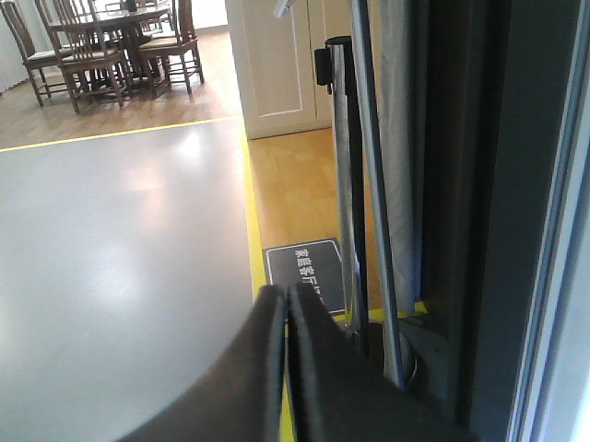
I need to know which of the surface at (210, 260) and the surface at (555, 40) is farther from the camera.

the surface at (210, 260)

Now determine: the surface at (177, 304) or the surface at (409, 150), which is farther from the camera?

the surface at (177, 304)

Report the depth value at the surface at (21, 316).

5.2 ft

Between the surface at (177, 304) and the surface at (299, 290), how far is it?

4.8 ft

